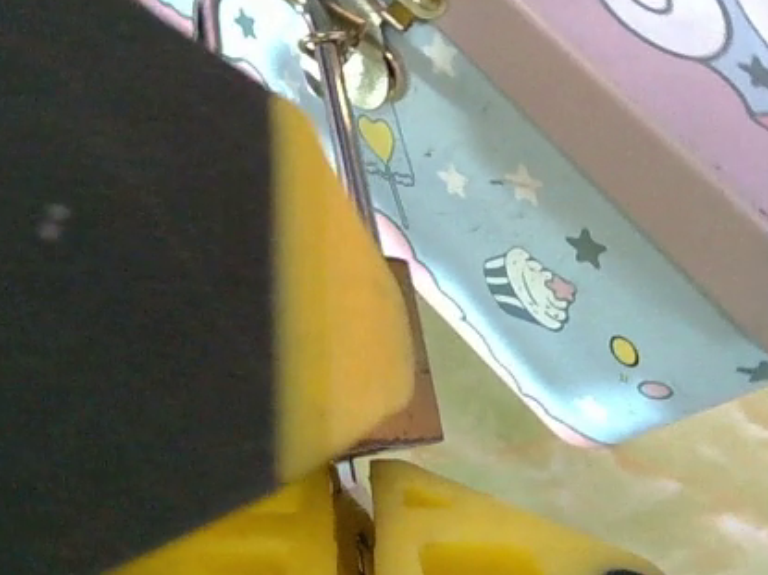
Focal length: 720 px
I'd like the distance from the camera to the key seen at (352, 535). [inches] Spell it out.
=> Three inches
